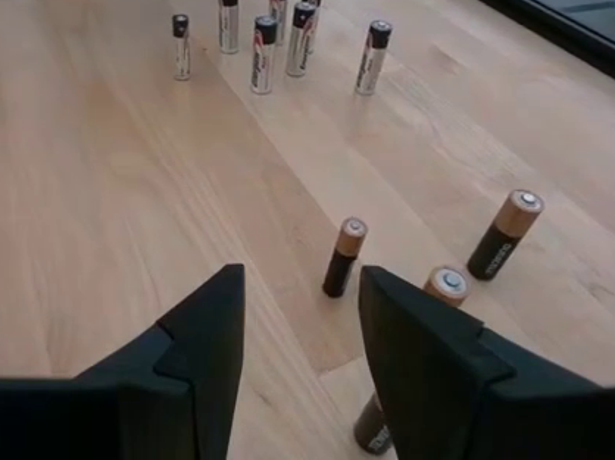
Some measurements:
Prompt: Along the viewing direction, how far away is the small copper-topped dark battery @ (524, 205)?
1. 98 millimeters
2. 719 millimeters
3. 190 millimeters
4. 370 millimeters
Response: 3

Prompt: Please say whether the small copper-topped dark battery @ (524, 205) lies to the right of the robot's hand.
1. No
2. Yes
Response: 2

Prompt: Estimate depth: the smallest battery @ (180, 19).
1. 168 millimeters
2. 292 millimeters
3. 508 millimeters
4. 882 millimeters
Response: 2

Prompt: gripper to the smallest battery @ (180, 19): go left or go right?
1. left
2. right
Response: 1

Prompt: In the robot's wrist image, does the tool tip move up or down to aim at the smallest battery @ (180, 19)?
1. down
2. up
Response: 2

